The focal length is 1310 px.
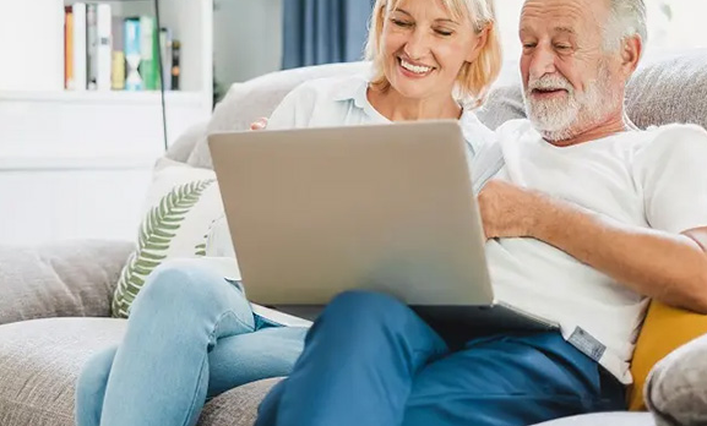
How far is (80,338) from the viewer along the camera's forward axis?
2.28 metres

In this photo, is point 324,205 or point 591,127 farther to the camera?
point 591,127

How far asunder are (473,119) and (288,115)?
31cm

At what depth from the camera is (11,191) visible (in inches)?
133

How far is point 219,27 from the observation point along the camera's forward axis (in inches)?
170

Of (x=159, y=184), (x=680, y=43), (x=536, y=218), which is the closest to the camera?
(x=536, y=218)

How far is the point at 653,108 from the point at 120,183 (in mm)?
1904

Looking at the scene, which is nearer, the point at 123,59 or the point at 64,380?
the point at 64,380

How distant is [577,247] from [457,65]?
480 mm

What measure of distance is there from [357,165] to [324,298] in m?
0.23

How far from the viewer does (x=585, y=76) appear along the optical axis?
197 cm

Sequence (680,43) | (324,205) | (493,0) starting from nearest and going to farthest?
(324,205)
(493,0)
(680,43)

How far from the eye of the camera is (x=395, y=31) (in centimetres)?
212

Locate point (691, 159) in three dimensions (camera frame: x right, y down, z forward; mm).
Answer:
(470, -74, 1845)

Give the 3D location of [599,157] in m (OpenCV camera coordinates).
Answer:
(0.36, -0.08, 1.96)

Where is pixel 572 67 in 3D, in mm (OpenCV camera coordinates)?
(328, -218, 1976)

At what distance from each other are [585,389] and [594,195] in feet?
0.99

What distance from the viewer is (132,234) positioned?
145 inches

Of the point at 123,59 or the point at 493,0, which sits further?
the point at 123,59

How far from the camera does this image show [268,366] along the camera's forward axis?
6.15 ft

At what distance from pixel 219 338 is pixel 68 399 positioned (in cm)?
33

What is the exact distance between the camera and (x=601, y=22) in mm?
1980

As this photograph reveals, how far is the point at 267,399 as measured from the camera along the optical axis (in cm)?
159
